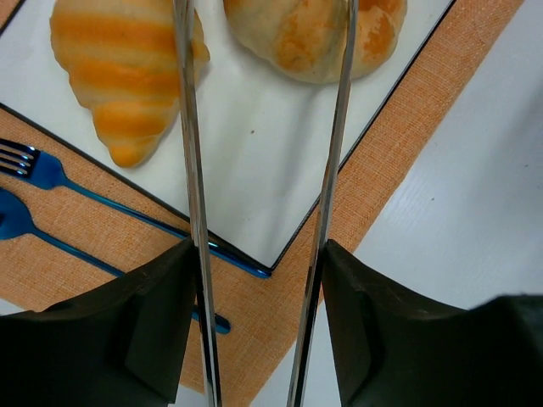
* **croissant position in the image:** column 128, row 76
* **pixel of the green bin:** Not found.
